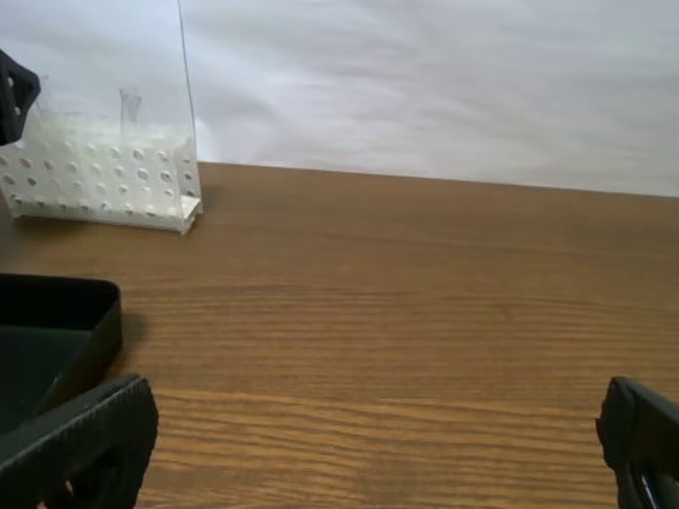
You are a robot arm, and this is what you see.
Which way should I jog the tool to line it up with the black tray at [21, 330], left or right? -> Left, as far as I can tell.
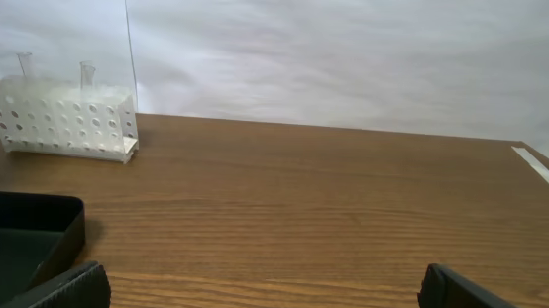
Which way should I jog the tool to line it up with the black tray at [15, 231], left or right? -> Left, as far as I can tell.
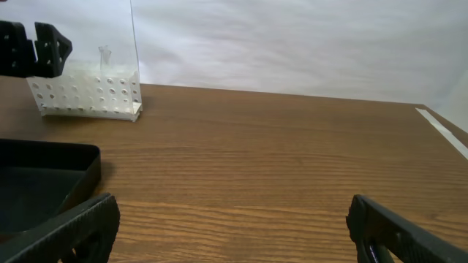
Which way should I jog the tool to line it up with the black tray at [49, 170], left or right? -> Left, as far as I can tell.
